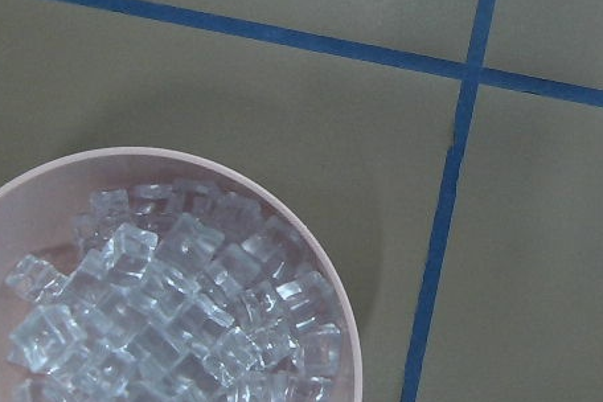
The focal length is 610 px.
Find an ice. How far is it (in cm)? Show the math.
Position in the image: (35, 281)
Edges: (15, 265), (54, 295)
Span in pixels = √((54 - 15)² + (295 - 265)²) = 49 px
Physical span ≈ 2.6 cm
Depth = focal length · physical span / span in pixels = 610 · 2.6 / 49 = 32.4 cm
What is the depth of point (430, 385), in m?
0.356
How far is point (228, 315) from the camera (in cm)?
30.2
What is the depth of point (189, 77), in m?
0.363
